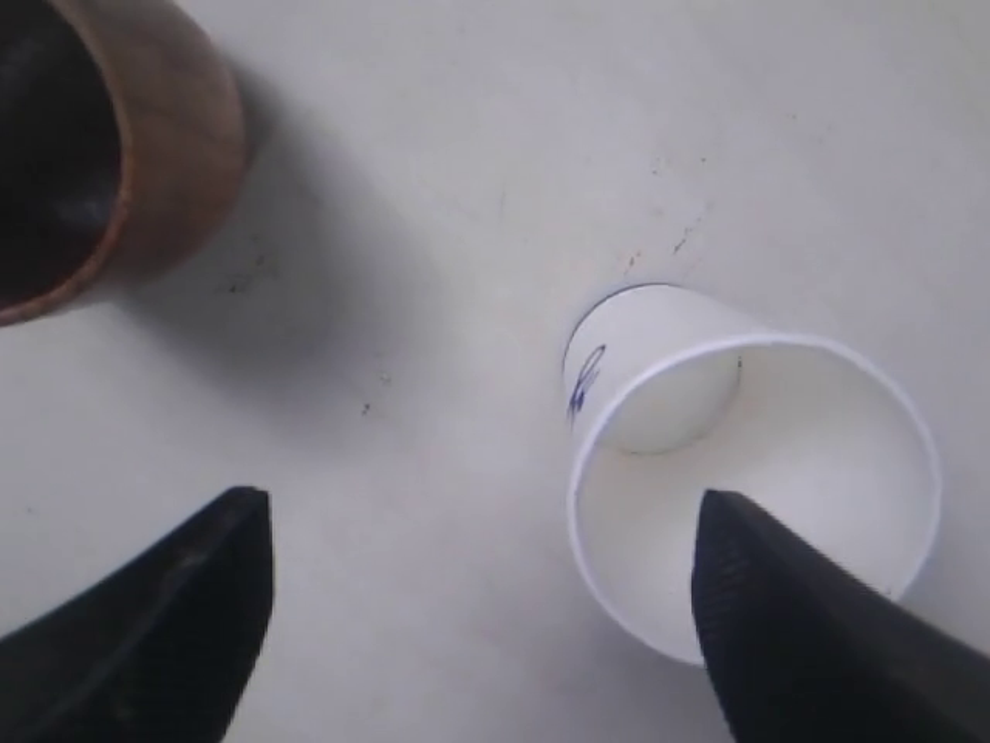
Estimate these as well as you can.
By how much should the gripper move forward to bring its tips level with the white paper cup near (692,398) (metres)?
Around 0.102 m
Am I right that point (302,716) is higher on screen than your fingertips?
No
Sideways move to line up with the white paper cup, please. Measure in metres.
Right: 0.060 m
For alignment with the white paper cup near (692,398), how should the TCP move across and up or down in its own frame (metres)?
Right: 0.060 m / down: 0.023 m
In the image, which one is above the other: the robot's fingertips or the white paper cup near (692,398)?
The white paper cup near (692,398)
